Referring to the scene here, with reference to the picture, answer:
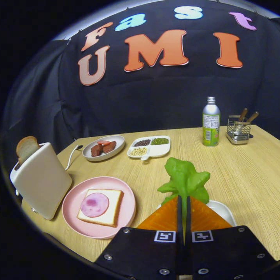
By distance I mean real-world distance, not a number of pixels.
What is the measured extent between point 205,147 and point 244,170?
0.637 feet

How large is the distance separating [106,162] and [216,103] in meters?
0.668

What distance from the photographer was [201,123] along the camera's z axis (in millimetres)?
697

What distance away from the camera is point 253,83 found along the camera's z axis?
44.6 cm

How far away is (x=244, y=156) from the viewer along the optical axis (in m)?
0.305

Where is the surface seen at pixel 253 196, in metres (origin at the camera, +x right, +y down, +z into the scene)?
(0.224, 0.142, 0.161)

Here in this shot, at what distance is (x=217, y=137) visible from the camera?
40.4 centimetres

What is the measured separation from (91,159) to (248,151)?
59.7 cm

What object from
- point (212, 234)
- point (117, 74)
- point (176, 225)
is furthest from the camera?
point (117, 74)

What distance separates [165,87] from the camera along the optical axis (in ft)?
2.199

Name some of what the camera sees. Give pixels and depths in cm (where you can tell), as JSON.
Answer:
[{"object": "white tray", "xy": [223, 210], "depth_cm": 15.6}, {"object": "wooden table", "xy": [274, 182], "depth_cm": 15.9}, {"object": "cream toaster", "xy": [41, 180]}, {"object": "leafy greens", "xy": [185, 180], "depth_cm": 14.5}, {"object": "pink plate", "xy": [68, 208]}, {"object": "wire caddy", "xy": [239, 129]}]

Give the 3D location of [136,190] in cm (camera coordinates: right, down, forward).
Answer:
(-1.5, 14.3, 30.2)

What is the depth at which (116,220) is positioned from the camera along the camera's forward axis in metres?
0.205

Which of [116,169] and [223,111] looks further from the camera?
[223,111]

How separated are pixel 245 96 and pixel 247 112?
0.410ft

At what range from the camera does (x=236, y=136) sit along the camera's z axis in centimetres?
37.4

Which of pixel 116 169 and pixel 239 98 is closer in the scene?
pixel 116 169

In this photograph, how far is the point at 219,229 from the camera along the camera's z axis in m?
0.050
